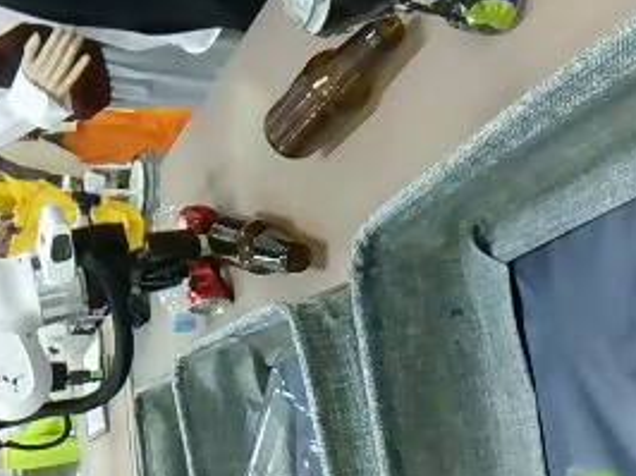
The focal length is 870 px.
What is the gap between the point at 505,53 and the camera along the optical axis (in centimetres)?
50.2

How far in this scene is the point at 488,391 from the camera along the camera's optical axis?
49.0 centimetres

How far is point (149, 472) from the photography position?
1.112 meters

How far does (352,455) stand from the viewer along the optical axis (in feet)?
1.775

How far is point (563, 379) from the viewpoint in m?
0.443

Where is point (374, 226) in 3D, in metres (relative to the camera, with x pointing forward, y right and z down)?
(0.464, 0.030, -0.007)

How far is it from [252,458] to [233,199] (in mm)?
312

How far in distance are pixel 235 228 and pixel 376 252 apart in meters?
0.367

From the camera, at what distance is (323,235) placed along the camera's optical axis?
750 millimetres

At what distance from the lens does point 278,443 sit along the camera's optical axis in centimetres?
80.0

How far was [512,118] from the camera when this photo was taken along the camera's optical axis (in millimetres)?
350

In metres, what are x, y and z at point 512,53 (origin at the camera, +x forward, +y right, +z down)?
(0.496, 0.115, -0.109)

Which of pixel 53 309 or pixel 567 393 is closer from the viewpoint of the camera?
pixel 567 393

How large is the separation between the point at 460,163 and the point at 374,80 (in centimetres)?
28.3

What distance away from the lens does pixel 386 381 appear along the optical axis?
476 mm

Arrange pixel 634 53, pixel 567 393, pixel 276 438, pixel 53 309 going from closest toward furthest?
pixel 634 53 < pixel 567 393 < pixel 276 438 < pixel 53 309

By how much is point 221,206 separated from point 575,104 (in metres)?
0.730

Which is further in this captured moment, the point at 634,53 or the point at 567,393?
the point at 567,393

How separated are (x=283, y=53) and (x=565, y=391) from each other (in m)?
0.503

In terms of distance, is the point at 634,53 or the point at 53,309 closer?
the point at 634,53

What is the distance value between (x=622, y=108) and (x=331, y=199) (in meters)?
0.403

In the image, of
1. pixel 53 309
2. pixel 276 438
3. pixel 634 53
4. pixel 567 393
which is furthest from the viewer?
pixel 53 309

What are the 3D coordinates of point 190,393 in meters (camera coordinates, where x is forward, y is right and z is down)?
(0.799, -0.120, 0.146)
